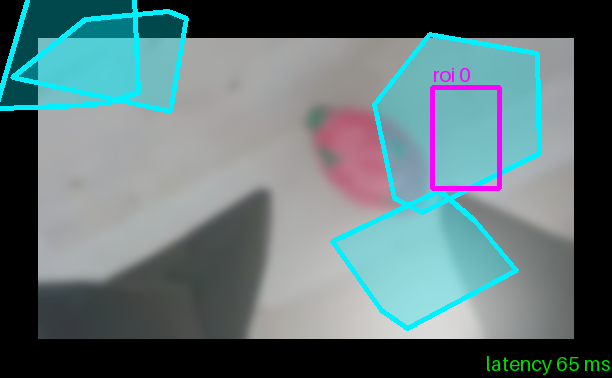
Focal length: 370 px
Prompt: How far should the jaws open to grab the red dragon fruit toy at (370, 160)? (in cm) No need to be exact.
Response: About 6 cm, judging by the image.

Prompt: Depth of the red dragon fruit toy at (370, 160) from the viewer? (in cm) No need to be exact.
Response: Depth: 18 cm.

